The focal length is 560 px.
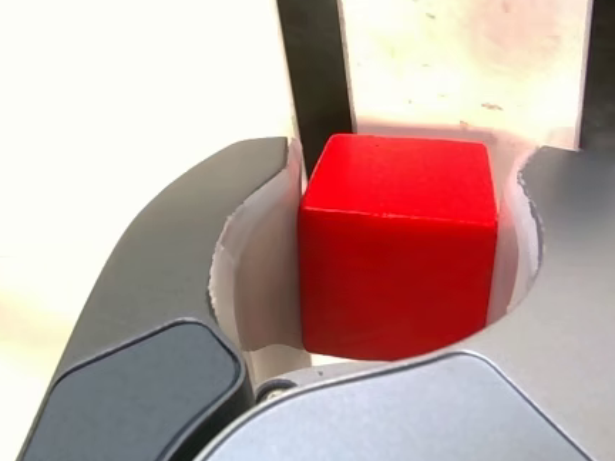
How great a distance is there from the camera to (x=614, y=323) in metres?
0.066

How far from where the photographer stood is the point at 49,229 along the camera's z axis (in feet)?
0.720

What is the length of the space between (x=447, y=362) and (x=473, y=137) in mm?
109

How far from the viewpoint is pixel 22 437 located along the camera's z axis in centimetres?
32.3

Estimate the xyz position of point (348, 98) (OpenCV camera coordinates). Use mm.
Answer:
(12, -38, 160)

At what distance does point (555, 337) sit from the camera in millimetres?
65

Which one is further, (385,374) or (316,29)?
(316,29)

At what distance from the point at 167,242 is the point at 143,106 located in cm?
10.3

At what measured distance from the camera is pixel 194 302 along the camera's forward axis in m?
0.077

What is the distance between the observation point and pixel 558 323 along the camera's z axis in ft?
0.218

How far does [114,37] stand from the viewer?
0.165 m

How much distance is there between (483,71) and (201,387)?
0.385 ft

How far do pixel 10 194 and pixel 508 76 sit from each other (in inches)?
7.27

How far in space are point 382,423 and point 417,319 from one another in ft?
0.206

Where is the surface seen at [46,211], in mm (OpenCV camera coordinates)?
(-102, -8, 214)

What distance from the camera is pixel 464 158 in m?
0.129

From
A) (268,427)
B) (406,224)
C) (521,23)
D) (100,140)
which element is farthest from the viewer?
(100,140)

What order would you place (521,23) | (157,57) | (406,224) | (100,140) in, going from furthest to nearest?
(100,140) > (157,57) > (521,23) > (406,224)

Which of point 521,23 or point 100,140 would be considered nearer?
point 521,23

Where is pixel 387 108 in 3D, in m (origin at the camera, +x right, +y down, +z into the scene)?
(0.023, -0.035, 0.159)

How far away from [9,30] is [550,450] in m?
0.188

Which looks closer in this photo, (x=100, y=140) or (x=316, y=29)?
(x=316, y=29)

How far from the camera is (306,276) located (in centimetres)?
12.0
